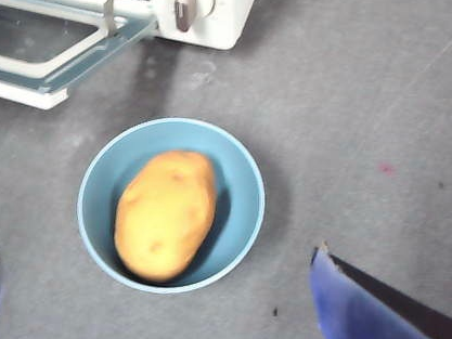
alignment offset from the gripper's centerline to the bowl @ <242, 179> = right 5.9 cm, down 5.7 cm
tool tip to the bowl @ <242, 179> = 21.0 cm
